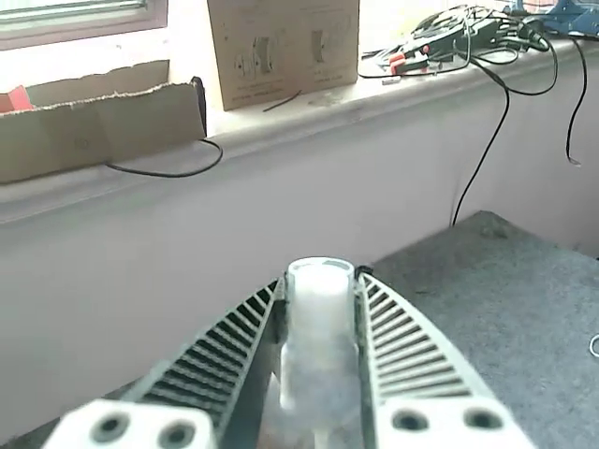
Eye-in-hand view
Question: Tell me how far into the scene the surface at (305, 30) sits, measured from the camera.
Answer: 18.6 in

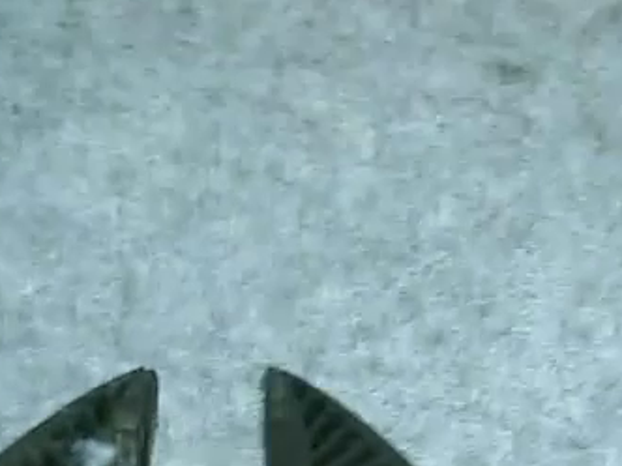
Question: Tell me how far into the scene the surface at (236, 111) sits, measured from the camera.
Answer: 7.5 in

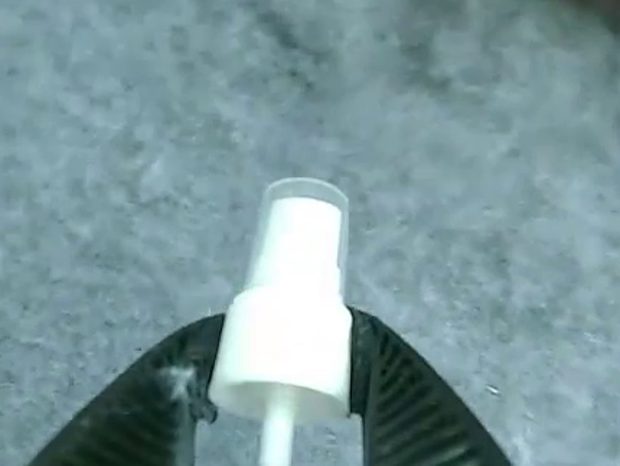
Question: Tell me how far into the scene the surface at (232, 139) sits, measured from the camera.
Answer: 6.5 in

